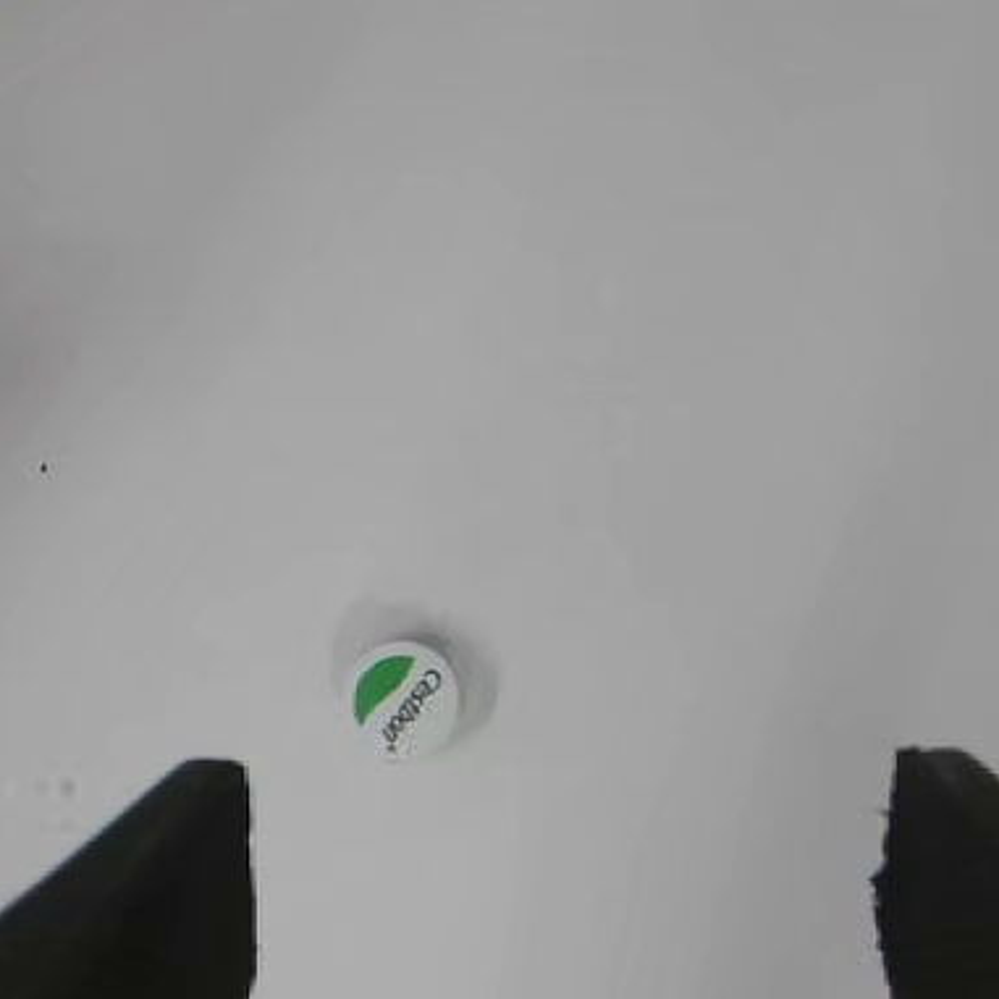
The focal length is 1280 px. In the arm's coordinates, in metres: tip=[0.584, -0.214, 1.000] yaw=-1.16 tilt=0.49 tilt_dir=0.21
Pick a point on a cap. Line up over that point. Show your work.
Cap: pixel (405, 701)
Going straight down, the gripper lands at: (475, 724)
Gap right in the image ~ -0.019 m
Gap up in the image ~ 0.007 m
Image right, in the arm's axes = (cos(yaw), sin(yaw)) = (cos(-1.16), sin(-1.16)) = (0.399, -0.917)
Image up, in the arm's axes = (-sin(yaw), cos(yaw)) = (0.917, 0.399)
Move = gap right * image right + gap up * image up = -0.019 * (0.399, -0.917) + 0.007 * (0.917, 0.399) = (-0.001, 0.020) m
Goal = tip + move = (0.584, -0.214) + (-0.001, 0.020) = (0.583, -0.194) m
Distance to move = sqrt((-0.001)**2 + 0.020**2) = 0.02002 m
Lined up to begin with (within 0.02 m)? 0.02002 >= 0.02, so no
